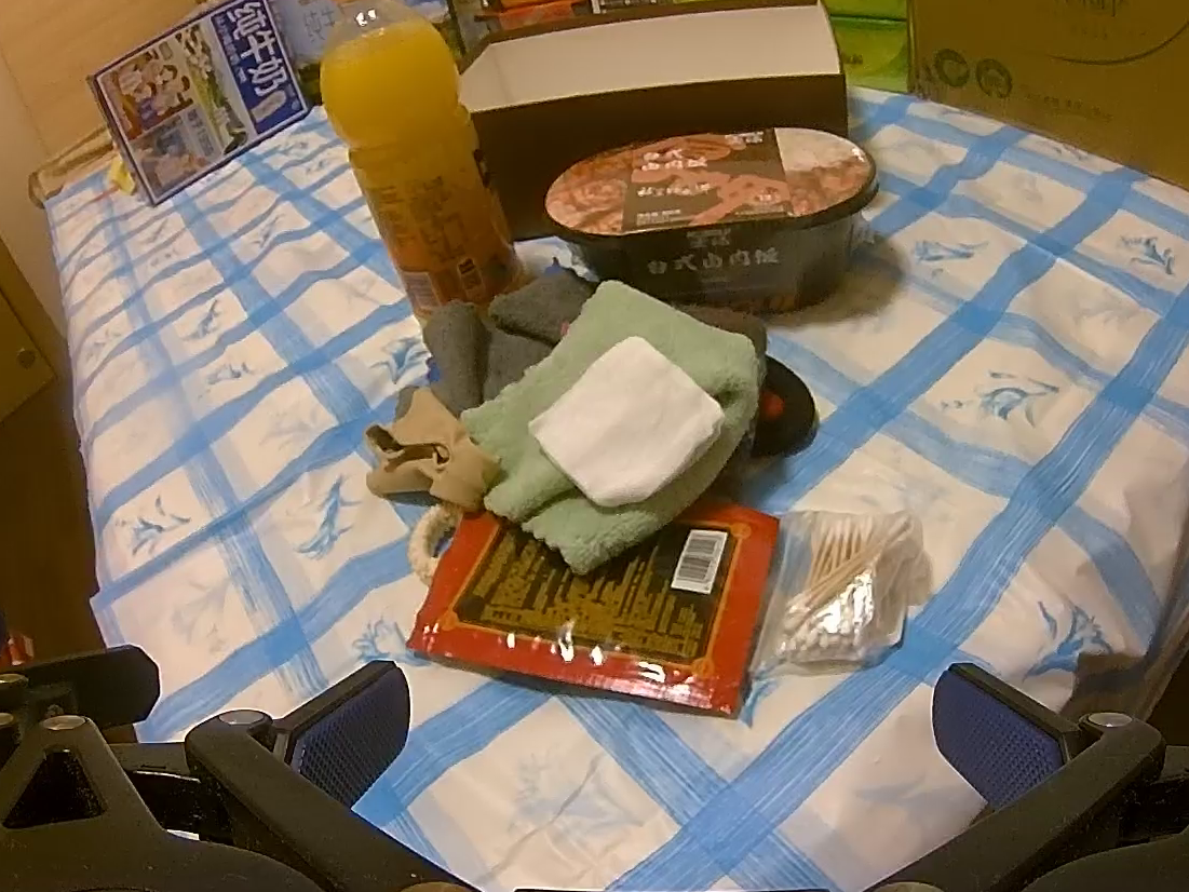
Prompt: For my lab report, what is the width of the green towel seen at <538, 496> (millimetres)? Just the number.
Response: 140

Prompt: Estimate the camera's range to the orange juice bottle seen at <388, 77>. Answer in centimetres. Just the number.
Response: 42.4

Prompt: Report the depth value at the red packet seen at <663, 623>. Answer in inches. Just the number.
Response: 13.8

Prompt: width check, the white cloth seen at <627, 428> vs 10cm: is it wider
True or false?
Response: False

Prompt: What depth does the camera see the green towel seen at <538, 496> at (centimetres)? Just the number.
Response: 39.3

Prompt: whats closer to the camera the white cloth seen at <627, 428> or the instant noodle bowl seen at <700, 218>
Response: white cloth

